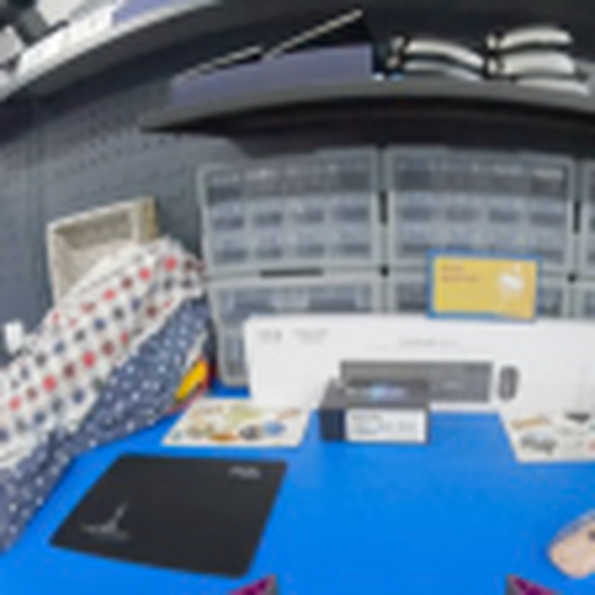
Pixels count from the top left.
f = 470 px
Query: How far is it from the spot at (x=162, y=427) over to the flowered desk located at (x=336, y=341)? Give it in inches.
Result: I don't see the flowered desk anywhere in the frame.
